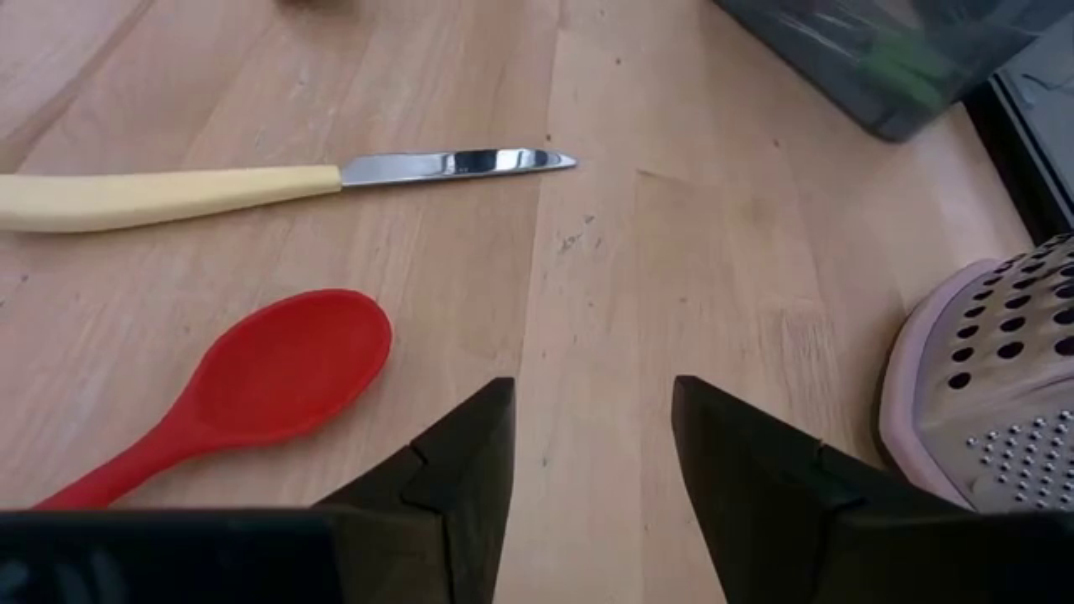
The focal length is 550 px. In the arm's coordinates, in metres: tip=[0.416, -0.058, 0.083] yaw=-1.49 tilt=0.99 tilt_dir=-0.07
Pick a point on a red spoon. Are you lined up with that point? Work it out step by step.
Red spoon: at (292, 363)
Where the gripper would land if it went straight down: (516, 504)
Offset right in the image ≈ -0.075 m
Offset up in the image ≈ 0.033 m
Image right, in the arm's axes = (cos(yaw), sin(yaw)) = (cos(-1.49), sin(-1.49)) = (0.081, -0.997)
Image up, in the arm's axes = (-sin(yaw), cos(yaw)) = (0.997, 0.081)
Move = offset right × image right + offset up × image up = -0.075 × (0.081, -0.997) + 0.033 × (0.997, 0.081) = (0.027, 0.077) m
New position = tip + move = (0.416, -0.058) + (0.027, 0.077) = (0.443, 0.019) m
Distance to move = √(0.027² + 0.077²) = 0.082 m
Lined up (within 0.02 m)? 0.082 ≥ 0.02, so no
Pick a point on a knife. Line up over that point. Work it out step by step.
Knife: at (51, 203)
Where the gripper would land if it went straight down: (516, 504)
Offset right in the image ≈ -0.160 m
Offset up in the image ≈ 0.078 m
Image right, in the arm's axes = (cos(yaw), sin(yaw)) = (cos(-1.49), sin(-1.49)) = (0.081, -0.997)
Image up, in the arm's axes = (-sin(yaw), cos(yaw)) = (0.997, 0.081)
Move = offset right × image right + offset up × image up = -0.160 × (0.081, -0.997) + 0.078 × (0.997, 0.081) = (0.065, 0.166) m
New position = tip + move = (0.416, -0.058) + (0.065, 0.166) = (0.481, 0.108) m
Distance to move = √(0.065² + 0.166²) = 0.178 m
Lined up to begin with (within 0.02 m)? 0.178 ≥ 0.02, so no
